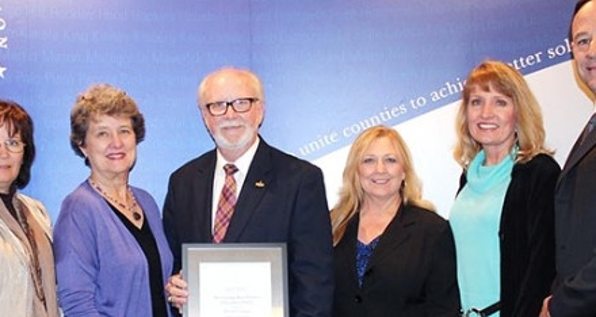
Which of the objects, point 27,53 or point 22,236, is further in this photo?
point 27,53

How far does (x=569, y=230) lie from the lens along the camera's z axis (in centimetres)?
326

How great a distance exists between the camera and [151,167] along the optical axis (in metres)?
4.46

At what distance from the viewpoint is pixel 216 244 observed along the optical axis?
332cm

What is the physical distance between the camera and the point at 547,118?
190 inches

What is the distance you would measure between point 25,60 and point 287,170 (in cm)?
180

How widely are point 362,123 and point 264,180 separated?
4.56ft

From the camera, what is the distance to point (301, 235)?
3407mm

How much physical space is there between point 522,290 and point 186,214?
151cm

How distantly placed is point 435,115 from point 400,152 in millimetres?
1019

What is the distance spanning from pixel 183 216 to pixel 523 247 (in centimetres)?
151

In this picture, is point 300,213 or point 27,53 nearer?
point 300,213

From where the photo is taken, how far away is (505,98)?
375 cm

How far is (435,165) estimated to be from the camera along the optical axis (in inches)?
186

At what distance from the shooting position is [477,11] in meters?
4.80

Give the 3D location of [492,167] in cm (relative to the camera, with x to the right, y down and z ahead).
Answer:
(91, 4, 376)

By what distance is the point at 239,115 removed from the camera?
3.56m

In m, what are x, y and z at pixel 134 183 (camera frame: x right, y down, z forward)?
(-0.94, 0.14, 4.43)

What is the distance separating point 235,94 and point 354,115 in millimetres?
1279

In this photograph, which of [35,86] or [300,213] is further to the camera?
[35,86]

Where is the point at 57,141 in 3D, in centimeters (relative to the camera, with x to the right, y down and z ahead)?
(-136, -10, 433)
